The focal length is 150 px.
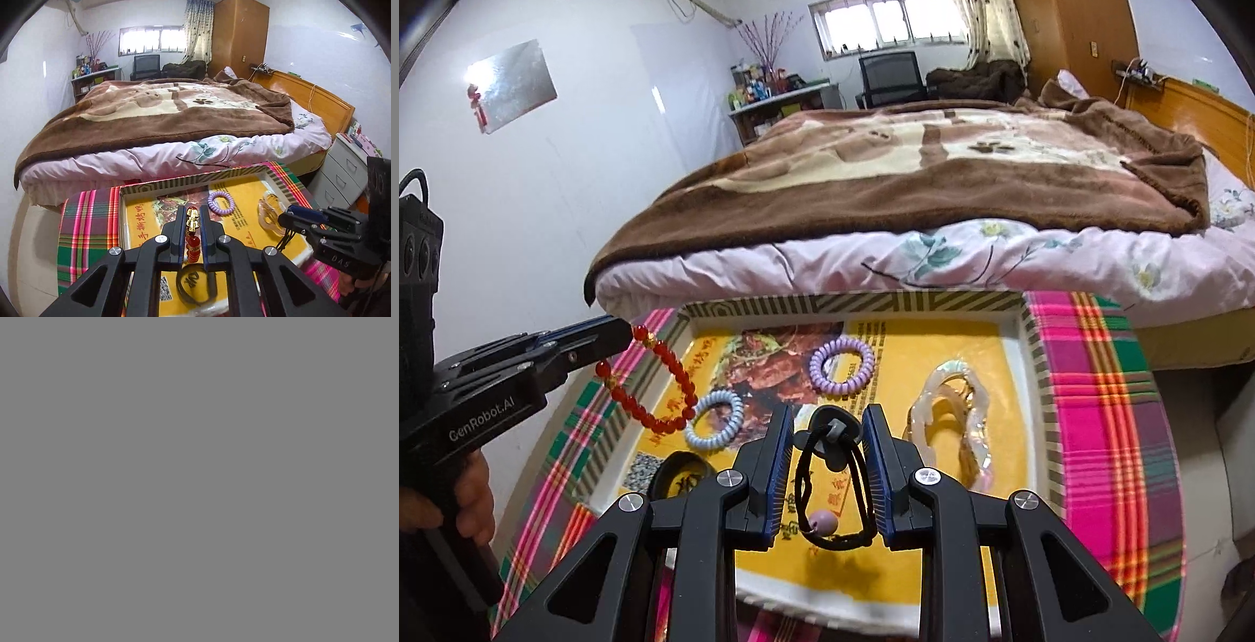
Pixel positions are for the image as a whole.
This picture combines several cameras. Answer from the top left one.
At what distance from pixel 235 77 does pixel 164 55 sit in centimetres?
127.7

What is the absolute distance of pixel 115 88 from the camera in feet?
3.62

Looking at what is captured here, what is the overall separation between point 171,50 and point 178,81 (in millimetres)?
1077

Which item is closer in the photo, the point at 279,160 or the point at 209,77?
the point at 279,160

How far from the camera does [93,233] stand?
203mm

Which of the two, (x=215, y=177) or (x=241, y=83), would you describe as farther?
(x=241, y=83)

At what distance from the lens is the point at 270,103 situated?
990 mm

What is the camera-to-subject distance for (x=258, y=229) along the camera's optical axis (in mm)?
239

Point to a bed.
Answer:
[170, 117]

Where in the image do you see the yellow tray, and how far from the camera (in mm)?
(195, 181), 293 mm

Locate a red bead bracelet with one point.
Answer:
[193, 243]

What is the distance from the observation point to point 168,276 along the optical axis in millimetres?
171

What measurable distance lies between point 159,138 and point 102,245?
394 mm

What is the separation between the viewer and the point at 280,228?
220 mm

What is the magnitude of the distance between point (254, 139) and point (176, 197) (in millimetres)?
452

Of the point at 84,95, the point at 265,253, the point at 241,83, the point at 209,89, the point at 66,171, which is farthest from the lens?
the point at 84,95

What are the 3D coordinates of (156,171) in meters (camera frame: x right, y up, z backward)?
(-0.117, -0.002, -0.458)

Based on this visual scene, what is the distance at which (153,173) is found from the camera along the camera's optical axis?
0.46 metres

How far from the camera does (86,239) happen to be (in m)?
0.19

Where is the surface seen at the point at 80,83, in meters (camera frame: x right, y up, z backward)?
(-1.709, 1.315, -1.467)
